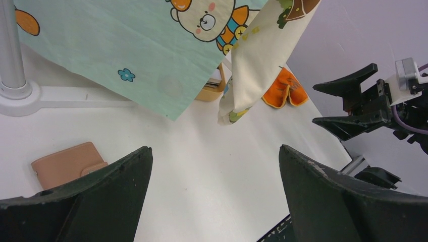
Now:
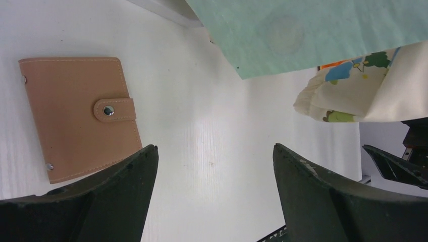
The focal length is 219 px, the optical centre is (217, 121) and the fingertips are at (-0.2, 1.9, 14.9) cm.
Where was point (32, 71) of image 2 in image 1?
[39, 166]
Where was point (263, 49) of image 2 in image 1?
[169, 98]
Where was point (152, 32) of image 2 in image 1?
[109, 118]
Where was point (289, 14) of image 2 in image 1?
[165, 75]
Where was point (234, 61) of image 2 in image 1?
[162, 113]
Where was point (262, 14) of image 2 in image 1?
[155, 81]
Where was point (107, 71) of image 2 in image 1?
[85, 151]
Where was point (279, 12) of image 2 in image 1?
[161, 77]
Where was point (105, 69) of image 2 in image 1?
[83, 150]
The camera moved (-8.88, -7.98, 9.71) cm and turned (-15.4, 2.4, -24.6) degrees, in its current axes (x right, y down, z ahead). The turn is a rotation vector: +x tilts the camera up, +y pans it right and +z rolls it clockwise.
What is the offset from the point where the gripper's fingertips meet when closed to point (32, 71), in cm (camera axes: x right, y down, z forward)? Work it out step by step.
Same point in image 1: (39, 166)
Lens distortion: small
Without the rotation = (39, 166) rotated by (15.4, -2.4, 24.6) degrees = (28, 24)
Shift in y = 24 - 71 = -47 px
Pixels from centre = 24 - 121 = -97 px
Depth = (focal length * move down - pixels from centre * move ahead) / shift = (219 * (-7.98) - (-97) * 9.71) / (-47) = (-1747.62 - (-941.87)) / (-47) = -805.75 / (-47) = 17.1 cm
Right of the camera: about -14.7 cm
Down from the camera: about -4.0 cm
Offset = (right, down, depth) - fingertips = (-14.7, -4.0, 17.1) - (-0.2, 1.9, 14.9) = (-14.5, -5.9, 2.2) cm
Between the fingers? no
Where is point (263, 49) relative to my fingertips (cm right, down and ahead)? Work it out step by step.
Same point in image 1: (169, 98)
Lens distortion: small
Without the rotation = (169, 98) rotated by (15.4, -2.4, 24.6) degrees = (184, 14)
Shift in x = 184 - 263 = -79 px
Pixels from centre = 184 - 217 = -33 px
Depth = (focal length * move right - pixels from centre * move ahead) / shift = (219 * (-8.88) - (-33) * 9.71) / (-79) = (-1944.72 - (-320.43)) / (-79) = -1624.29 / (-79) = 20.6 cm
Right of the camera = (x - centre x) * depth / focal length = (263 - 217) * 20.6 / 219 = 4.3 cm
Down from the camera = (y - centre y) * depth / focal length = (49 - 121) * 20.6 / 219 = -6.8 cm
Offset = (right, down, depth) - fingertips = (4.3, -6.8, 20.6) - (-0.2, 1.9, 14.9) = (4.5, -8.7, 5.7) cm
Between the fingers? no
